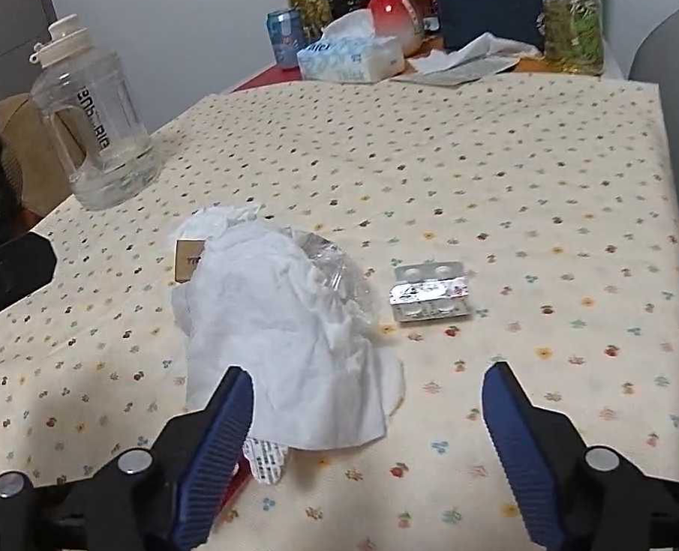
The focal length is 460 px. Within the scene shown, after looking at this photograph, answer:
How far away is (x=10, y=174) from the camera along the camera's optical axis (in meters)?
0.646

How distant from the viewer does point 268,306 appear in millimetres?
203

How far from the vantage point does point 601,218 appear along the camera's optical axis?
292 mm

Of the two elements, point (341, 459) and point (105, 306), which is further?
point (105, 306)

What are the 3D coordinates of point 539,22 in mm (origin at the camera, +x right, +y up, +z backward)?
(292, 372, -558)

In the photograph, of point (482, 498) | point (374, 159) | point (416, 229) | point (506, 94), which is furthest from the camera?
point (506, 94)

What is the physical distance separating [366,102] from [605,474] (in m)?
0.553

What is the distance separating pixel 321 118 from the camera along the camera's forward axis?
547 mm

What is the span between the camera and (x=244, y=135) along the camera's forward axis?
22.07 inches

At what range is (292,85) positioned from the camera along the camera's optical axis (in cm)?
67.6

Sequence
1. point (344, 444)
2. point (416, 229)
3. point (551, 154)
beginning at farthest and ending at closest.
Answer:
1. point (551, 154)
2. point (416, 229)
3. point (344, 444)

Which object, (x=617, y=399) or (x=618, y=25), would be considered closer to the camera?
(x=617, y=399)

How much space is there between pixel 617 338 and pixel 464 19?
58.6 centimetres

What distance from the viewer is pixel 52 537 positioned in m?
0.063

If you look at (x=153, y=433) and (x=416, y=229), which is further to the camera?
(x=416, y=229)

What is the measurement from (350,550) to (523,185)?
294mm

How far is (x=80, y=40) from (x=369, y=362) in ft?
1.529

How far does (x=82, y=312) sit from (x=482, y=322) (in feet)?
1.020

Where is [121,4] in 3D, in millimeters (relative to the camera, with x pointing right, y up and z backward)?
(-766, 911, -1253)

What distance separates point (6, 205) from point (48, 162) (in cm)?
11.2

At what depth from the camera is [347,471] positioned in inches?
7.90

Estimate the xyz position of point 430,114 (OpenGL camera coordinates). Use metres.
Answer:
(0.100, 0.180, -0.486)

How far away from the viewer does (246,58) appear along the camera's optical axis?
1210mm
